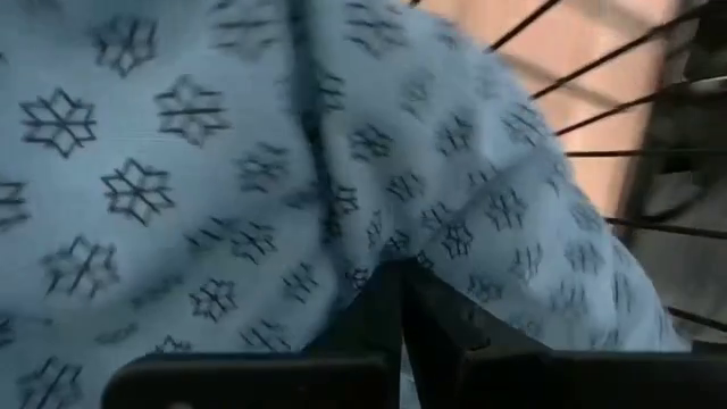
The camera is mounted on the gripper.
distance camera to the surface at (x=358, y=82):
85 mm
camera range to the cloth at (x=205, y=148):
84 mm
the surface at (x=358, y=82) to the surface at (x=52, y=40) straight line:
63 mm
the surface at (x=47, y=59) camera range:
75 mm
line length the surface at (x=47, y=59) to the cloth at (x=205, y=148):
34 mm
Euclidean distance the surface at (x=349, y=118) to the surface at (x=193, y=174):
38 mm
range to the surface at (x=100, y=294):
82 mm
